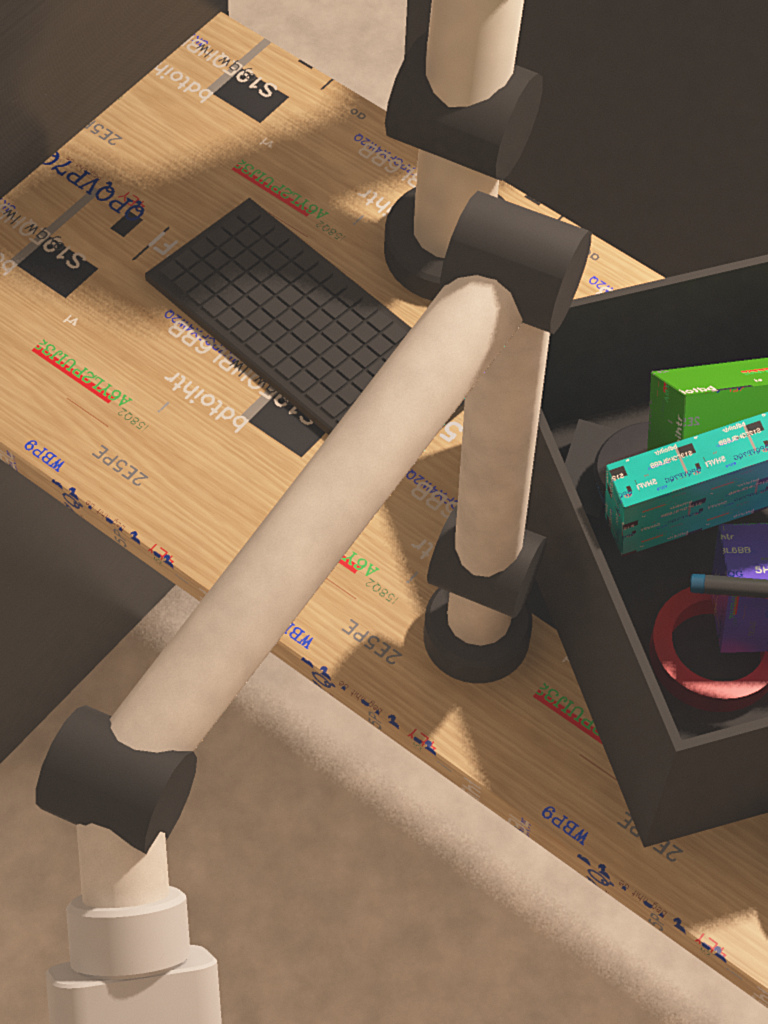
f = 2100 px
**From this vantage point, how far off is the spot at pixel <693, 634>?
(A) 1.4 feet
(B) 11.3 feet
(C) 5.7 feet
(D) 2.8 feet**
(C)

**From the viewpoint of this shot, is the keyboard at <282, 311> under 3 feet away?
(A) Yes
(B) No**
(B)

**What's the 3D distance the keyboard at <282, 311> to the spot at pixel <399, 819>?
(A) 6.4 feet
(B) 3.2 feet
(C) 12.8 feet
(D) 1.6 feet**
(B)

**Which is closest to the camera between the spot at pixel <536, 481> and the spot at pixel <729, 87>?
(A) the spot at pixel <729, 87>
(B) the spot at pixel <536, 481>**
(B)

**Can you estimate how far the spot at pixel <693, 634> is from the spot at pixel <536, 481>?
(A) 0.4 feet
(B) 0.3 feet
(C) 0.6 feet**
(C)

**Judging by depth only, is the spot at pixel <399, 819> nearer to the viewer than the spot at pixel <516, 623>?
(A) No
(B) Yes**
(A)

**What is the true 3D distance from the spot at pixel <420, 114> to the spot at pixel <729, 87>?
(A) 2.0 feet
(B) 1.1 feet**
(A)

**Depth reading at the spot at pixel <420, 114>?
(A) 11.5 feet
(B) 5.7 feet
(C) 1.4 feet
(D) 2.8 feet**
(B)

